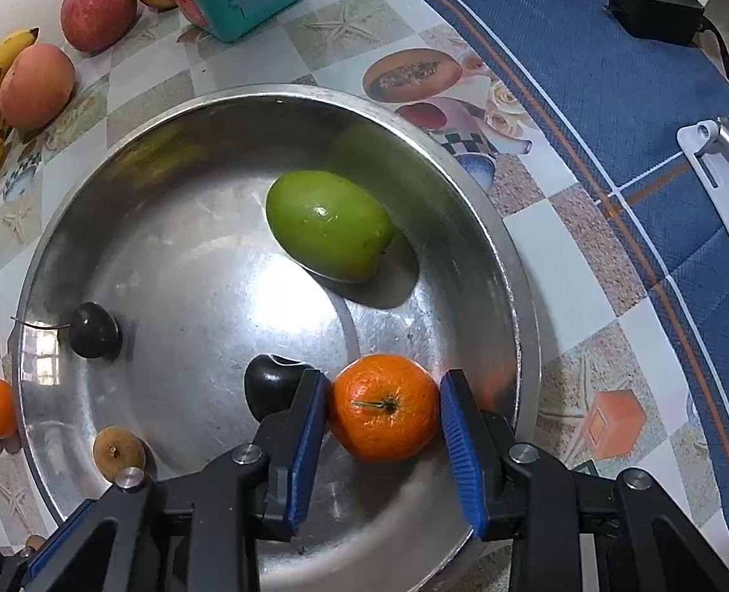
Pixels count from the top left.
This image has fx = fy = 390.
Would you say the spot at (x=304, y=361) or the spot at (x=513, y=34) is farther from the camera?
Answer:
spot at (x=513, y=34)
